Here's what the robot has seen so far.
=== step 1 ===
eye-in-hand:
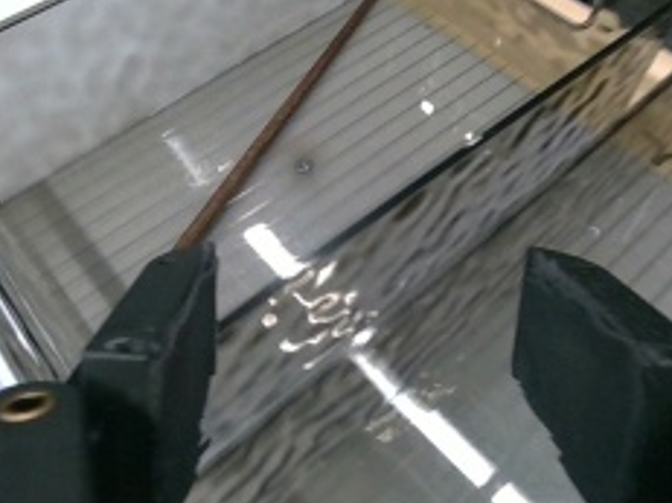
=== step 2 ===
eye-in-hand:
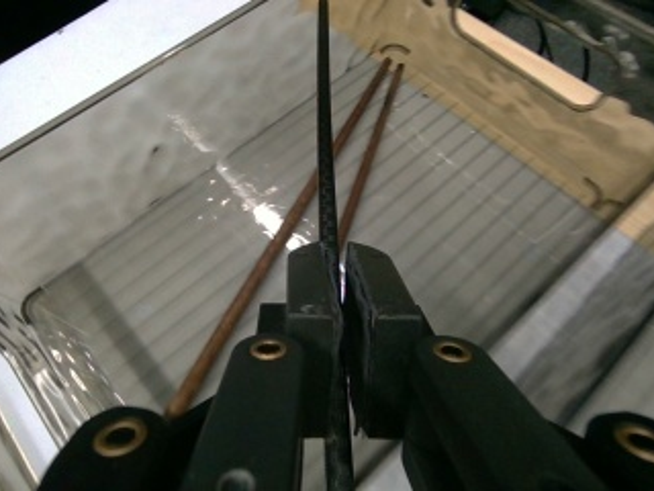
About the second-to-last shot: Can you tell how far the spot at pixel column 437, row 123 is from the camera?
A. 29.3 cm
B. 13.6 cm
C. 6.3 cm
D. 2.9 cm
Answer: A
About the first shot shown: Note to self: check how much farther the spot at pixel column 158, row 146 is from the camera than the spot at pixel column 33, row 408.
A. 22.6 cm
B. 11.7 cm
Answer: A
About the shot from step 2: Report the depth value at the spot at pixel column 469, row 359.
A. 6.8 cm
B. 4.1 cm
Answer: A
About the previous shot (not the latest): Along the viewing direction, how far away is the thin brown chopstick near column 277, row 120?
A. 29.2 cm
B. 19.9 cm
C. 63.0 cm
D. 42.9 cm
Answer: A
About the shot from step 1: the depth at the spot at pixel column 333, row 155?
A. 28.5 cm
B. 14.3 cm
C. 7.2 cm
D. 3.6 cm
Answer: A
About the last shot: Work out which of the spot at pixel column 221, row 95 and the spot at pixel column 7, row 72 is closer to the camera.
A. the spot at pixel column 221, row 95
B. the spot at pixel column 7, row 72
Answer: A
